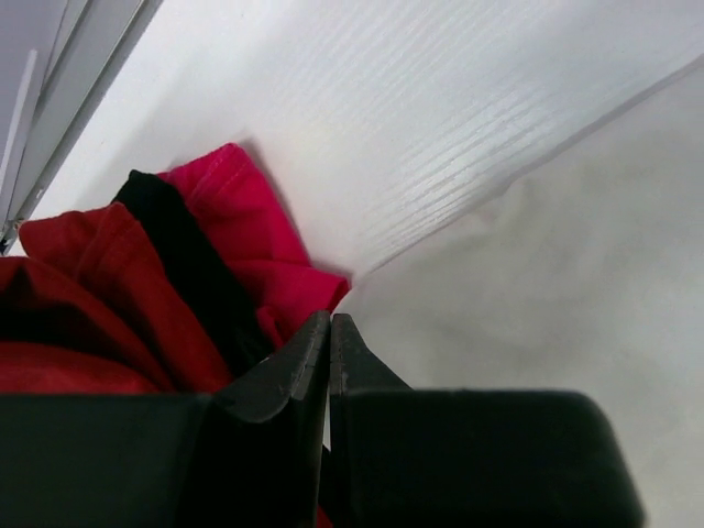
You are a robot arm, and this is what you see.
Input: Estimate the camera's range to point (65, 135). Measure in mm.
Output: 264
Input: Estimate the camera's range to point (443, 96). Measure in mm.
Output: 142
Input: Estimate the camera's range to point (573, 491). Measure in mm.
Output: 30
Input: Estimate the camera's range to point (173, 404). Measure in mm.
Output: 34
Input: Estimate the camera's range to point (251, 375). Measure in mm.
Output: 90
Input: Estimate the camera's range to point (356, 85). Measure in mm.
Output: 155
